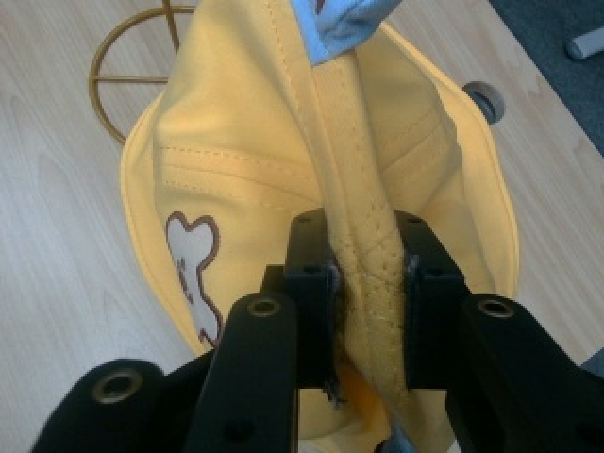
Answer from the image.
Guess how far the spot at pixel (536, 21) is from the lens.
~1248 millimetres
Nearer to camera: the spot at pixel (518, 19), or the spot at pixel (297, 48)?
the spot at pixel (297, 48)
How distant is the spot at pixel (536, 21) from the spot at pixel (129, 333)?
~1462 millimetres
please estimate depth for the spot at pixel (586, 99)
~1195 millimetres
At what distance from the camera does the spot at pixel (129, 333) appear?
~316 millimetres
